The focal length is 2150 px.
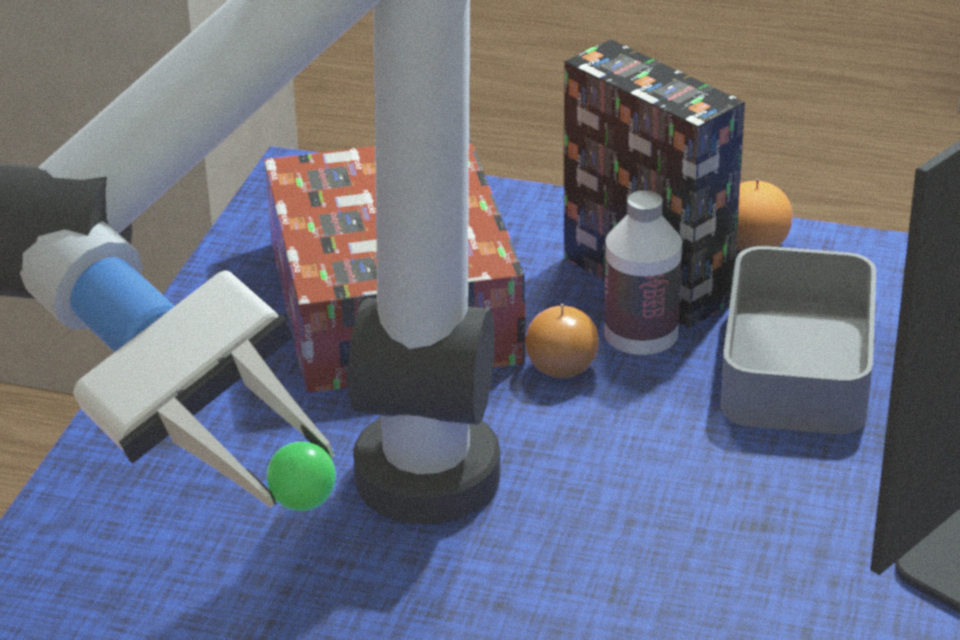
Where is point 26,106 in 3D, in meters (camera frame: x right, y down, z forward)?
(-0.659, -0.310, 3.127)

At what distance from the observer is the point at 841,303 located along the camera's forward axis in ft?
6.464

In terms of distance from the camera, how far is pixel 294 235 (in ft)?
6.275

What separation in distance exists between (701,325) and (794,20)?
259.6 centimetres

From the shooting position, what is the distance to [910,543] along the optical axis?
1473 mm

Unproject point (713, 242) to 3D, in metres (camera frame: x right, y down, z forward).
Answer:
(0.208, -0.069, 1.916)

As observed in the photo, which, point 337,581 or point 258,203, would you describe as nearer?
point 337,581

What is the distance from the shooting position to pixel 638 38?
14.376 ft

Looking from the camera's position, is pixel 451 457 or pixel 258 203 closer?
pixel 451 457

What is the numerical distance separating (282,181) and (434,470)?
38.7 cm

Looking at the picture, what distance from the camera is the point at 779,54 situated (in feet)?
14.156

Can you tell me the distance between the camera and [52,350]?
3388mm

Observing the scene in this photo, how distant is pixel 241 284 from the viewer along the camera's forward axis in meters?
1.421

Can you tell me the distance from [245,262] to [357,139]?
2041mm

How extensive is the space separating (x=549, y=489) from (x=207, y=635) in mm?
312

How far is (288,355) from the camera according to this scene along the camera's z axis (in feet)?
6.322

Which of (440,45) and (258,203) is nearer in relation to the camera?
(440,45)
